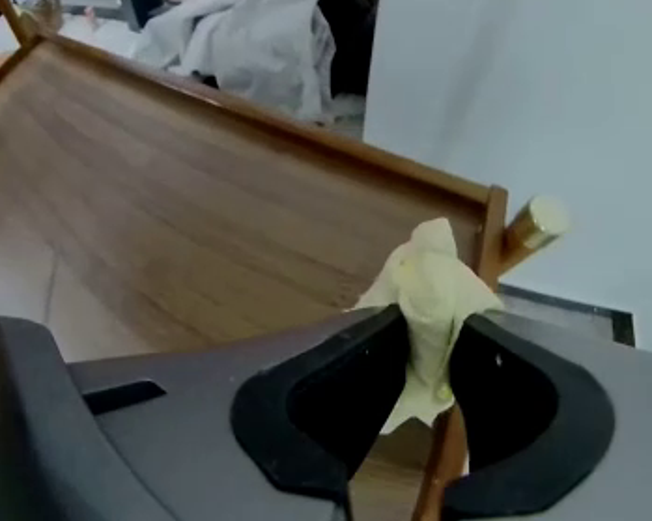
<question>The spot at pixel (428,380) from the spot at pixel (217,142), distance?
[A] 195 mm
[B] 290 mm
[C] 88 mm
[D] 131 mm</question>
<answer>[A] 195 mm</answer>
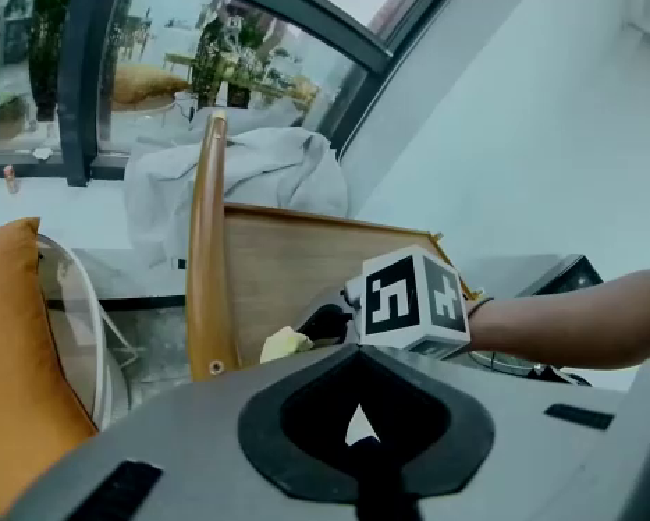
<question>The cloth at (286,344) from the seat at (294,266), distance?
[A] 14 mm
[B] 139 mm
[C] 65 mm
[D] 30 mm</question>
<answer>[B] 139 mm</answer>
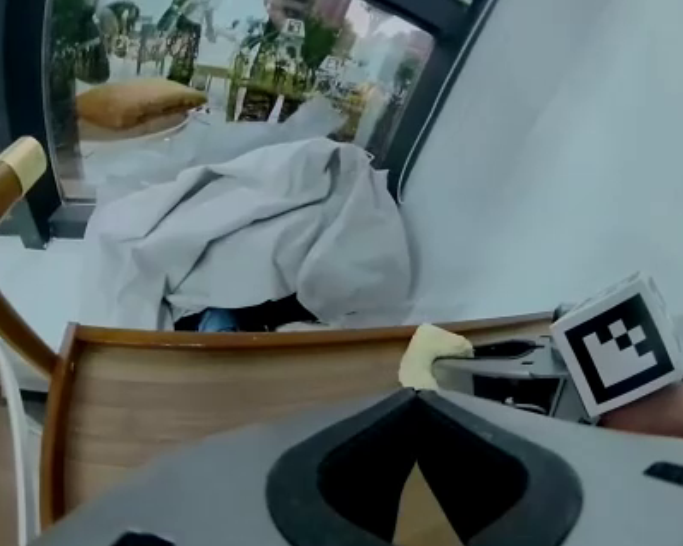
<question>The spot at pixel (456,115) from the cloth at (435,353), distance?
[A] 1631 mm
[B] 463 mm
[C] 870 mm</question>
<answer>[B] 463 mm</answer>
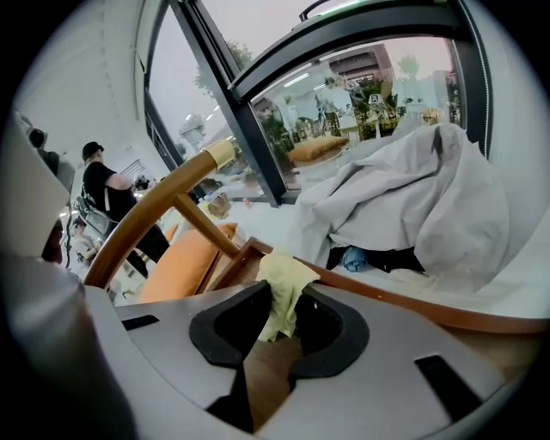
<question>The spot at pixel (265,259) from the cloth at (284,275), distance?</question>
<answer>23 mm.</answer>
